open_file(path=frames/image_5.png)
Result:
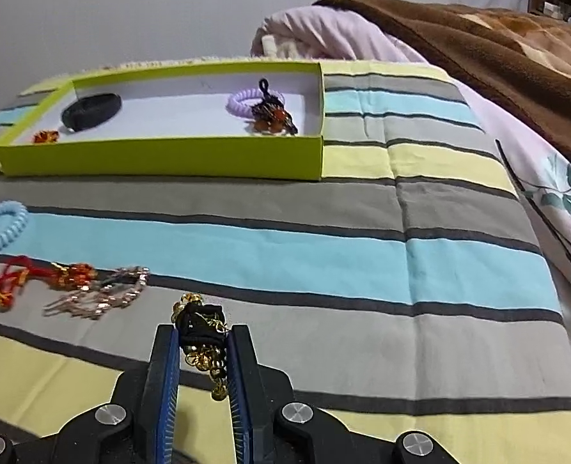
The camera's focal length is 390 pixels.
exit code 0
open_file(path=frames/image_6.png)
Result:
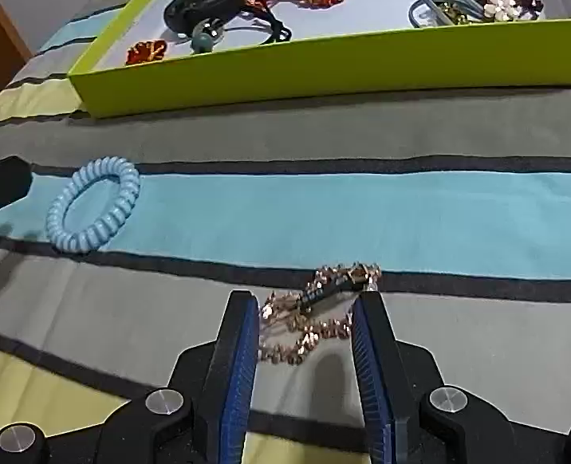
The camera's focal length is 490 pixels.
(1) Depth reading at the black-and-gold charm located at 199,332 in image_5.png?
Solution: Approximately 11.3 centimetres.
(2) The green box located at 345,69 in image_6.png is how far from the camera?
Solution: Close to 20.4 centimetres.
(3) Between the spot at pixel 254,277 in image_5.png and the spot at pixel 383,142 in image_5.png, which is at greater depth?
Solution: The spot at pixel 383,142 in image_5.png lies farther out.
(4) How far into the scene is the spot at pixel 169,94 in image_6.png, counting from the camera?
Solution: It's roughly 24.4 centimetres from the lens.
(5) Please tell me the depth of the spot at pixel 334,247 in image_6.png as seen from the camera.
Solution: I'd say 17.1 centimetres.
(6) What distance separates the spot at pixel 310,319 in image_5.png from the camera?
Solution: Depth: 18.5 centimetres.
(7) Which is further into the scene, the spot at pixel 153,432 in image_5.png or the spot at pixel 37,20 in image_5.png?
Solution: The farther one is the spot at pixel 37,20 in image_5.png.
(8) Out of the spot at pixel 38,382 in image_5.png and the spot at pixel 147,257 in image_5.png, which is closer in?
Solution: That's the spot at pixel 38,382 in image_5.png.
